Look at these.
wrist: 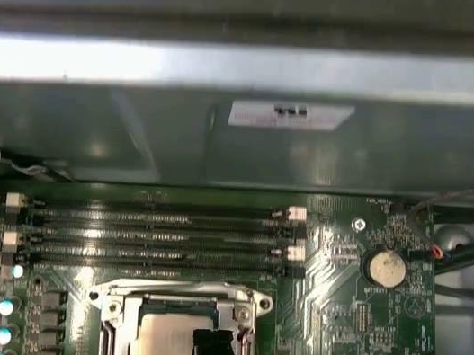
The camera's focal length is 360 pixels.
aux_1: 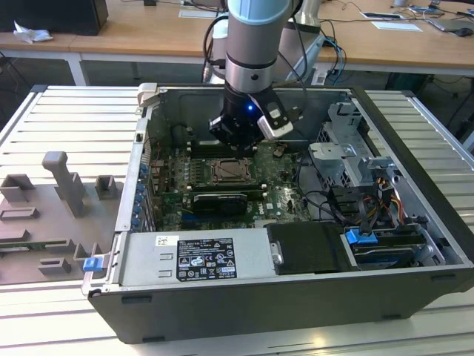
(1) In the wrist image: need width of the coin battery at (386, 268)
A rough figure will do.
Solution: 21 millimetres
